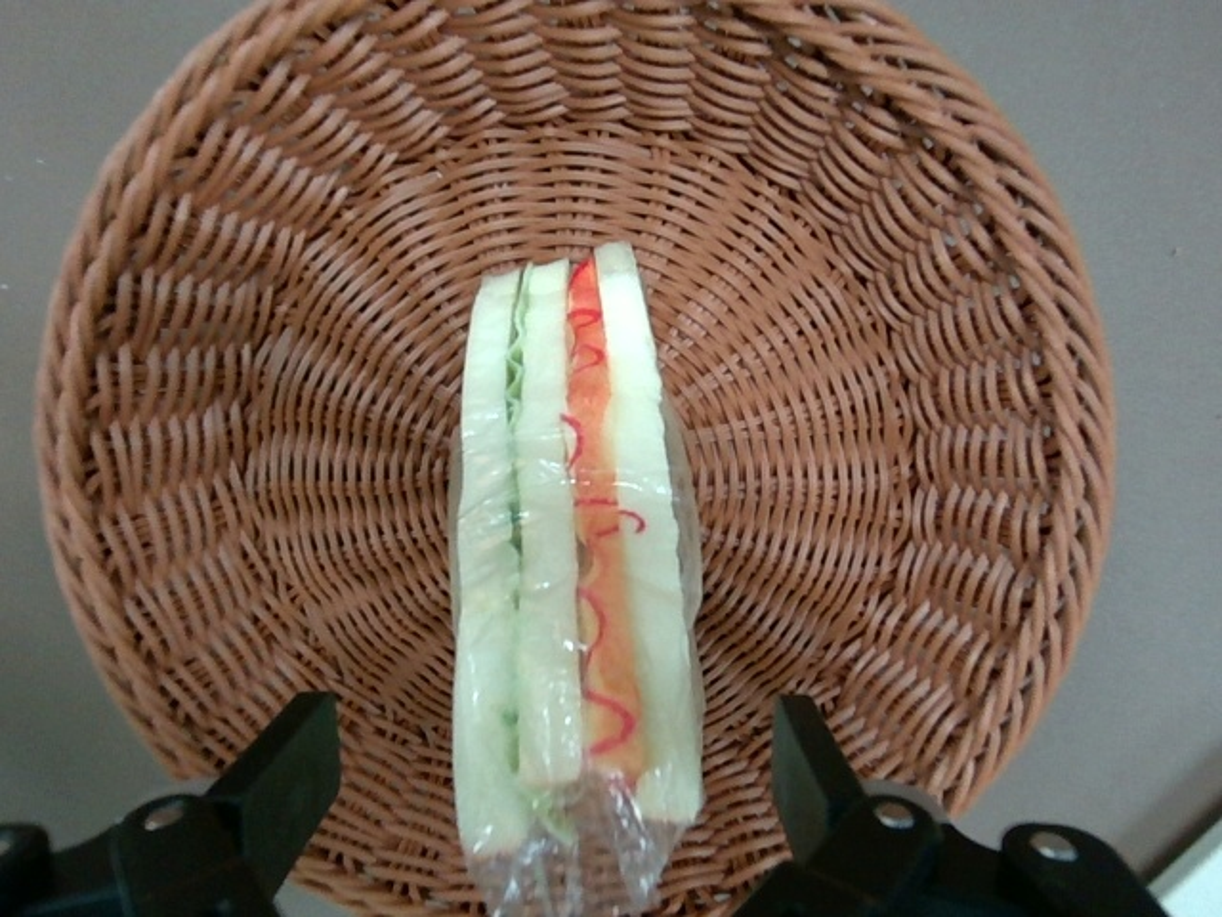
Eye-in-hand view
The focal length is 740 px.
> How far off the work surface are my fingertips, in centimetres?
10 centimetres.
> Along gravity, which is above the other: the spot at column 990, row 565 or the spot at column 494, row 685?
The spot at column 494, row 685.
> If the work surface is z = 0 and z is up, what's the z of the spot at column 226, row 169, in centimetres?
4 centimetres.
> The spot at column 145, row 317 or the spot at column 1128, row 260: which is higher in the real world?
The spot at column 145, row 317.
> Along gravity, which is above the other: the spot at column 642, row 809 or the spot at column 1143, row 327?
The spot at column 642, row 809.
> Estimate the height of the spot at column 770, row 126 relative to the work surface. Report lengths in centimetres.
3 centimetres.
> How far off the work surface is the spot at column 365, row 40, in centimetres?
5 centimetres.
